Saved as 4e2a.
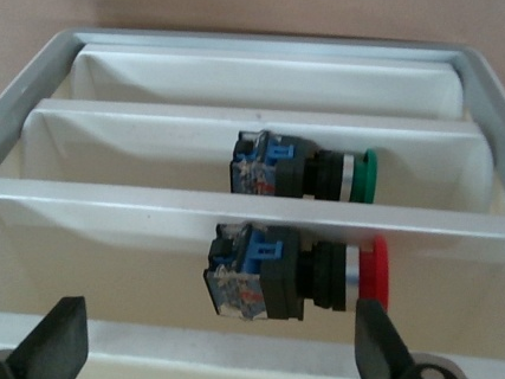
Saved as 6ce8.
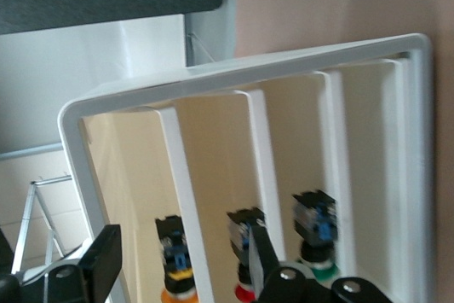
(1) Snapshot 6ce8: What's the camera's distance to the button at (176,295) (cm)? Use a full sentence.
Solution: Measured from the camera, the button at (176,295) is 29.4 centimeters away.
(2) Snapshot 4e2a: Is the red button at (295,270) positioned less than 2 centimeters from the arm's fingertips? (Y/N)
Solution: N
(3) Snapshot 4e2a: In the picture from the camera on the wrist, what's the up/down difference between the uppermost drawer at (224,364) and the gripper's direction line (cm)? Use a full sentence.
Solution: The vertical component of the uppermost drawer at (224,364)'s offset from the gripper axis, in the wrist image, is 0.9 centimeters down.
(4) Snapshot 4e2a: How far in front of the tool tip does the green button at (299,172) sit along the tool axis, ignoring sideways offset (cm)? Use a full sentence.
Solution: The remaining forward travel before the fingers are even with the green button at (299,172) is 8.1 centimeters.
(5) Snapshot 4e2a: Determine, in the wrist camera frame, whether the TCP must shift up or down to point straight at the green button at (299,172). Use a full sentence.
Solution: To aim directly at the green button at (299,172), the end effector must shift, in its own camera frame, up.
